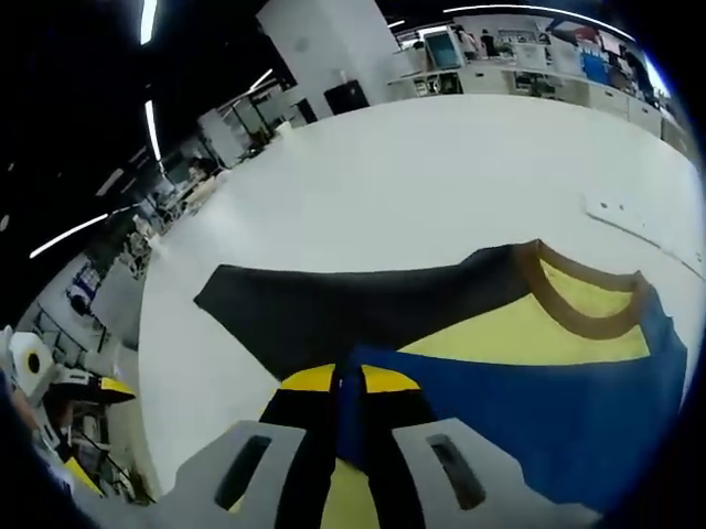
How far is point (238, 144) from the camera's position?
15.864 ft

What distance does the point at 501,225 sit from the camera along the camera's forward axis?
0.628 feet

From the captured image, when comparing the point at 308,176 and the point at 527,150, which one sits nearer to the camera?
the point at 527,150

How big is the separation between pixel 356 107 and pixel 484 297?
98.34 inches

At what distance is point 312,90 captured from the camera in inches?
92.34

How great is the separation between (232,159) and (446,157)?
236.86 inches

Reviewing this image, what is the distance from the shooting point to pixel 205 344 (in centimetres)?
25.9

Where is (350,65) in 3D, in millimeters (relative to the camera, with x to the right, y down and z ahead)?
(16, -2124, 1801)

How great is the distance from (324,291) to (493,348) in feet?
0.50

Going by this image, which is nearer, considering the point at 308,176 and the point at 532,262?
the point at 532,262

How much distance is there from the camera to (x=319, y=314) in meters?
0.20

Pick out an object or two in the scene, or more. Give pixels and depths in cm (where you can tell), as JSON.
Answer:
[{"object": "white pillar", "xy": [320, 50]}, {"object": "white strip", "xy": [623, 212]}, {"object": "dark sleeve", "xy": [353, 309], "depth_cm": 19.3}, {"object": "blue sleeve", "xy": [530, 407]}, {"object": "brown collar", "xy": [574, 303]}]

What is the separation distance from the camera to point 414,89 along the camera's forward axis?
2.25m

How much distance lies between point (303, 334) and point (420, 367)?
0.11 meters

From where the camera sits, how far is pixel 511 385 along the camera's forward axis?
0.341 feet

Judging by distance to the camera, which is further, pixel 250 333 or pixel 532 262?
pixel 250 333

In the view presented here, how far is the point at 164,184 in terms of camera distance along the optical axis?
4.01m

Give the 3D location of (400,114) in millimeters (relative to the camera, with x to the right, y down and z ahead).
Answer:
(155, -451, 577)
